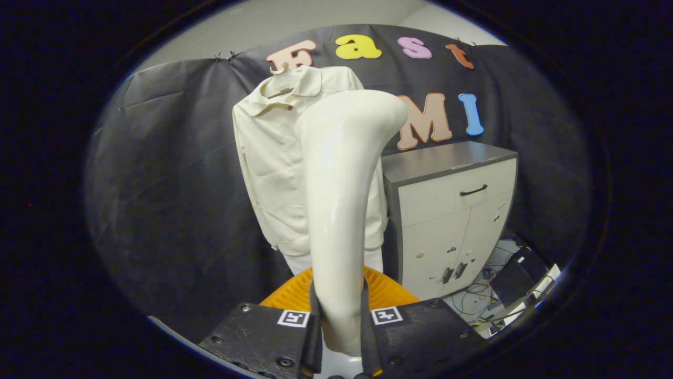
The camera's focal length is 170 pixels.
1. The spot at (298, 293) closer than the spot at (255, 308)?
no
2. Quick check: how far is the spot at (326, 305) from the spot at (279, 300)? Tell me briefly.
It's about 0.029 meters.
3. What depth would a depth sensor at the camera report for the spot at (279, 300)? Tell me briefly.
Roughly 0.081 meters.
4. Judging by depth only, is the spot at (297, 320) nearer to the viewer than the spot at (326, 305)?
yes
